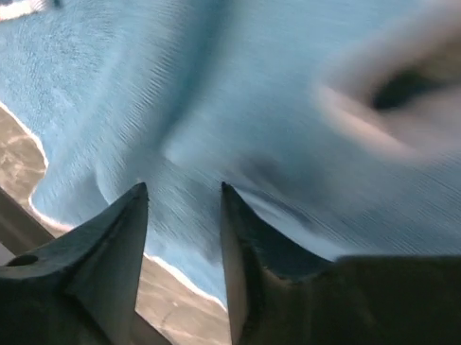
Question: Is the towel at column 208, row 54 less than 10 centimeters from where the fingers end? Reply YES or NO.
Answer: YES

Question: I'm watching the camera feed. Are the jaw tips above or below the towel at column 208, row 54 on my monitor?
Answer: below

